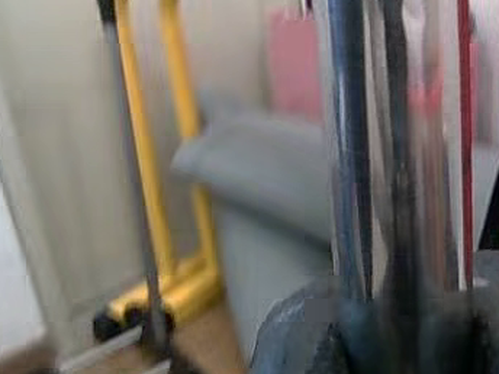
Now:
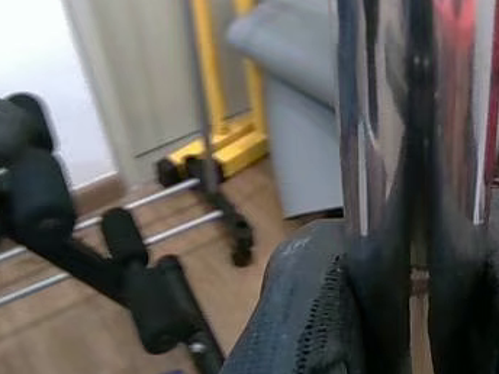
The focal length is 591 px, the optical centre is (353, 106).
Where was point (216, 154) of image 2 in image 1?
[163, 297]
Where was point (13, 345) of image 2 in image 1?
out of view
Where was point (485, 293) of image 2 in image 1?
on the gripper
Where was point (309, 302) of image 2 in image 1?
on the gripper
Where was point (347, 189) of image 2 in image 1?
on the gripper
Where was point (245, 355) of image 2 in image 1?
on the gripper
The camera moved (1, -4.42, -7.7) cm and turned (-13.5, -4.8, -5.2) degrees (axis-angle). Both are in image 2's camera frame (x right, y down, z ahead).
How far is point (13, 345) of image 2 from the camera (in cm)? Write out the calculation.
In image 1: out of view, so can't triangulate
Depth by eye ≈ 100.5 cm
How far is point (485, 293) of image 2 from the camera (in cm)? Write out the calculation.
In image 1: it moves with the camera, so can't triangulate
Depth by eye ≈ 7.3 cm
